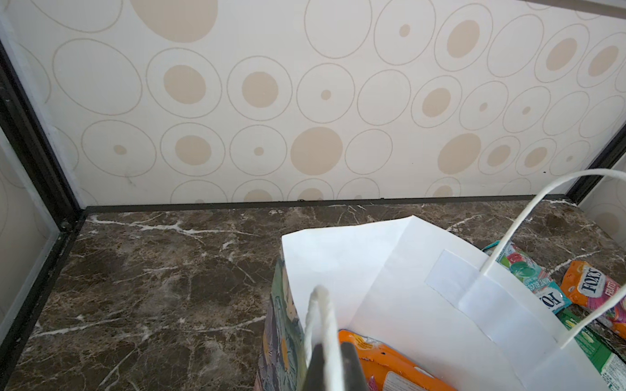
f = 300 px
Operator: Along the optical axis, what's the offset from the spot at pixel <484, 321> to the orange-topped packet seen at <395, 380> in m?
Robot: 0.048
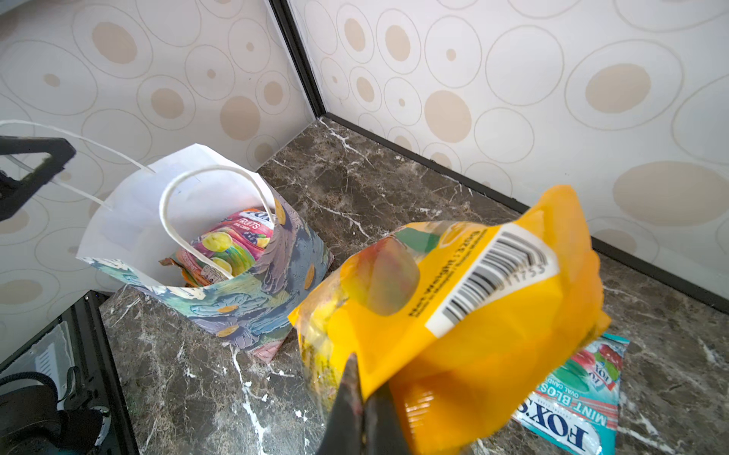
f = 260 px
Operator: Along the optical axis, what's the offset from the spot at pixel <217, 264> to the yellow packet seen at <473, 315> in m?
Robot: -0.225
